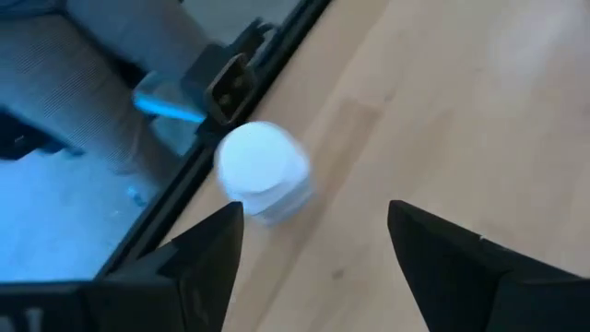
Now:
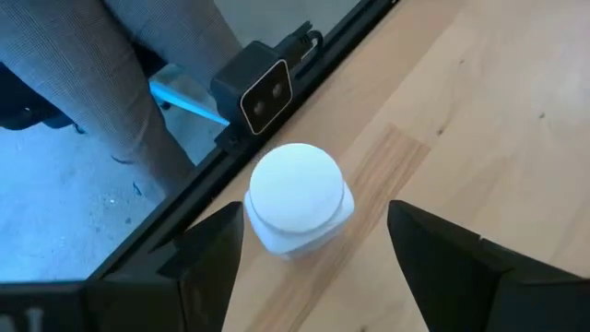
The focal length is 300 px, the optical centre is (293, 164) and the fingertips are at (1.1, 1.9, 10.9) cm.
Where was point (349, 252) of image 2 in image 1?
[323, 208]
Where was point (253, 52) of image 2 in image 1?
[212, 51]
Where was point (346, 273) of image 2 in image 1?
[321, 229]
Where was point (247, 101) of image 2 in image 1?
[214, 96]
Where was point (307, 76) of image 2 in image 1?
[268, 63]
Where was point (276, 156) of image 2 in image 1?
[235, 137]
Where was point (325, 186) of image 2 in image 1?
[281, 156]
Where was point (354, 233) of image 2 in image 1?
[325, 193]
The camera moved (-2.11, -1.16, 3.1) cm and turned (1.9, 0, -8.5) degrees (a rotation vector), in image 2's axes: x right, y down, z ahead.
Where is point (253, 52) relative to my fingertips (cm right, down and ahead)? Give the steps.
Same point in image 1: (212, 51)
Lens distortion: small
With the camera's turn undone = (212, 51) rotated by (-1.9, 0, 8.5) degrees = (230, 52)
Parallax in x = 230 − 253 = -23 px
Pixels from centre = 230 − 293 = -63 px
Depth = (focal length × move right − pixels from centre × move ahead) / parallax = (300 × (-2.11) − (-63) × 3.1) / (-23) = (-633 − (-195.3)) / (-23) = -437.7 / (-23) = 19.0 cm
Right of the camera = (x − centre x) × depth / focal length = (253 − 293) × 19.0 / 300 = -2.5 cm
Down from the camera = (y − centre y) × depth / focal length = (52 − 164) × 19.0 / 300 = -7.1 cm
Offset = (right, down, depth) − fingertips = (-2.5, -7.1, 19.0) − (1.1, 1.9, 10.9) = (-3.6, -9.0, 8.1) cm
Between the fingers? no
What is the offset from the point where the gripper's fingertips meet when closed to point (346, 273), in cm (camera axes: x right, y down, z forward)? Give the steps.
Same point in image 1: (321, 229)
Lens distortion: small
With the camera's turn undone = (321, 229) rotated by (-1.9, 0, 8.5) degrees = (310, 243)
Parallax in x = 310 − 346 = -36 px
Pixels from centre = 310 − 293 = 17 px
Depth = (focal length × move right − pixels from centre × move ahead) / parallax = (300 × (-2.11) − 17 × 3.1) / (-36) = (-633 − 52.7) / (-36) = -685.7 / (-36) = 19.0 cm
Right of the camera = (x − centre x) × depth / focal length = (346 − 293) × 19.0 / 300 = 3.4 cm
Down from the camera = (y − centre y) × depth / focal length = (273 − 164) × 19.0 / 300 = 6.9 cm
Offset = (right, down, depth) − fingertips = (3.4, 6.9, 19.0) − (1.1, 1.9, 10.9) = (2.3, 5.0, 8.1) cm
Between the fingers? no
